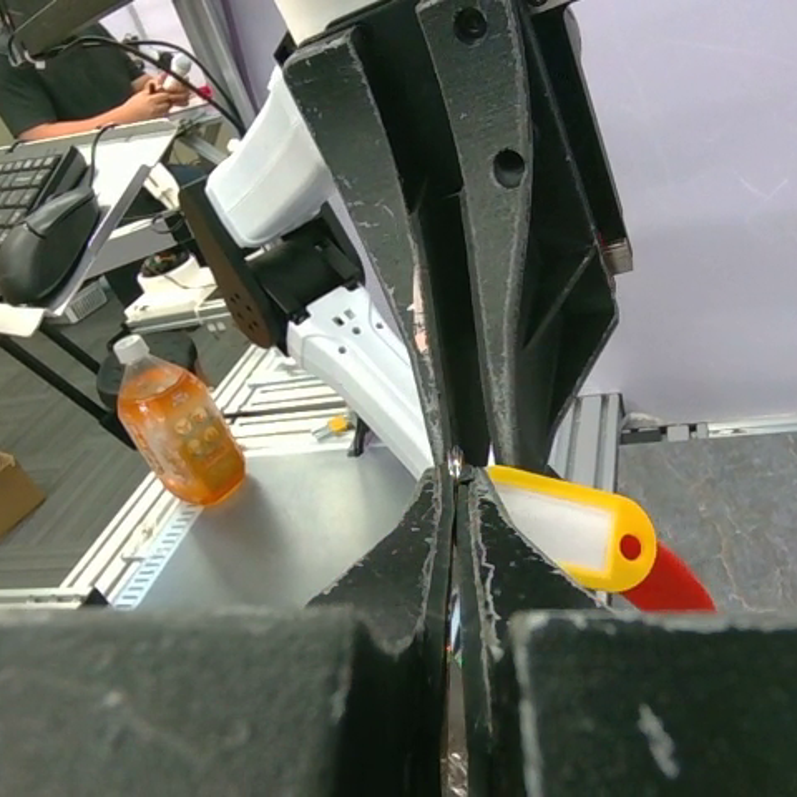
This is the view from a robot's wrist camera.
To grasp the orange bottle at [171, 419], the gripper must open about 94 millimetres.
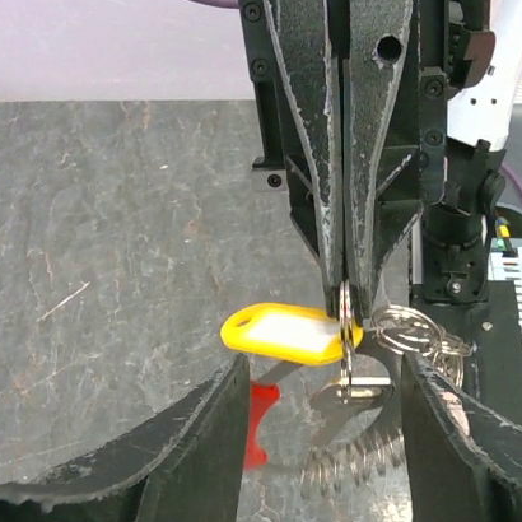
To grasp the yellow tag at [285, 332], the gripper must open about 17 millimetres.
